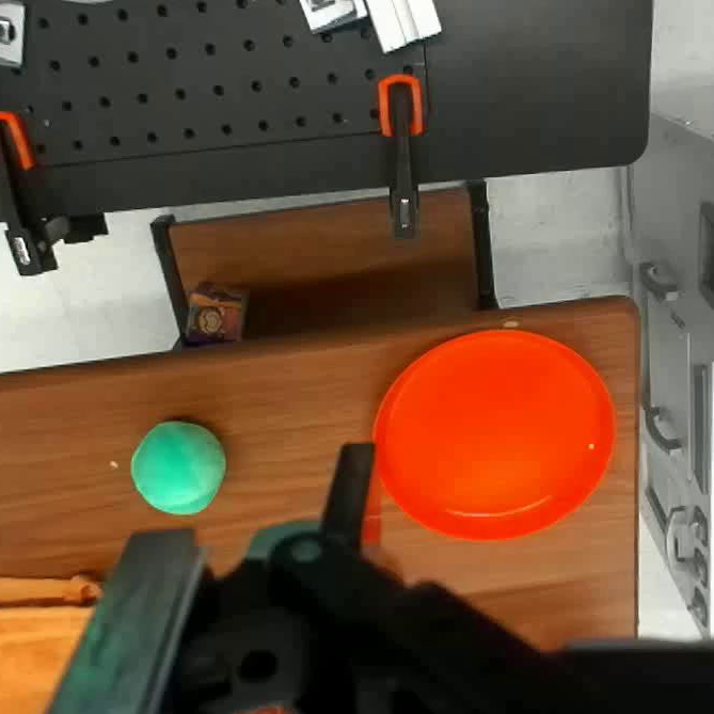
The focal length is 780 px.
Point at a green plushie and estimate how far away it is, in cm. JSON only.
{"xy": [181, 457], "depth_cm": 53.9}
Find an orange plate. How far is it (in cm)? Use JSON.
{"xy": [494, 428], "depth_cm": 60.8}
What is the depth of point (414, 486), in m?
0.621
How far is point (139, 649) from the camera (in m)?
0.093
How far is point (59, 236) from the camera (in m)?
0.583
